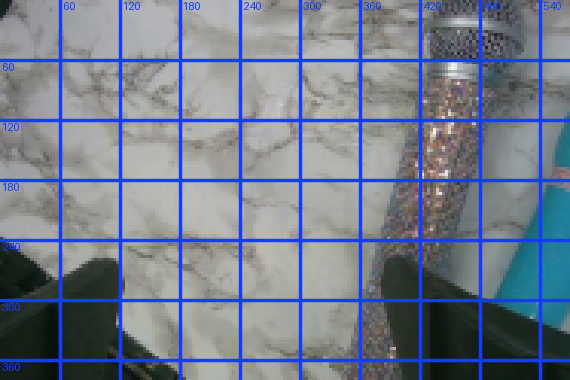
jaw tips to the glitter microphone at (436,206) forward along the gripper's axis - 7.2 cm.
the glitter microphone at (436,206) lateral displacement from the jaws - Right 9.1 cm.
